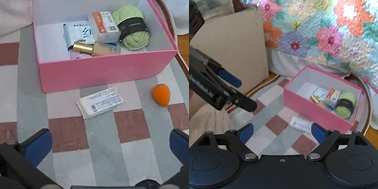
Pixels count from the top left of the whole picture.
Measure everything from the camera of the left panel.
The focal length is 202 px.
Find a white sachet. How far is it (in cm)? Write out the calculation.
Location: (100, 102)
Endpoints: (96, 92), (103, 112)
Size in pixels = √((103 − 96)² + (112 − 92)²) = 21 px
Real size ≈ 4.3 cm
Depth = focal length × real size ÷ size in pixels = 202 × 4.3 ÷ 21 = 41.4 cm
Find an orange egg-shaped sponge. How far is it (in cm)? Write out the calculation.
Location: (161, 94)
Endpoints: (160, 83), (160, 106)
Size in pixels = 106 − 83 = 23 px
Real size ≈ 5.0 cm
Depth = focal length × real size ÷ size in pixels = 202 × 5.0 ÷ 23 = 43.9 cm
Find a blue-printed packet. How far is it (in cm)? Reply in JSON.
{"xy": [77, 32], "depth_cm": 47.9}
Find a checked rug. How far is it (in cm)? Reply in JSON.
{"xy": [104, 155], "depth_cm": 36.6}
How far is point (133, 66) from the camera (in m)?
0.405
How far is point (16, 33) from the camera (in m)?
0.461
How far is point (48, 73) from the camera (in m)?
0.340
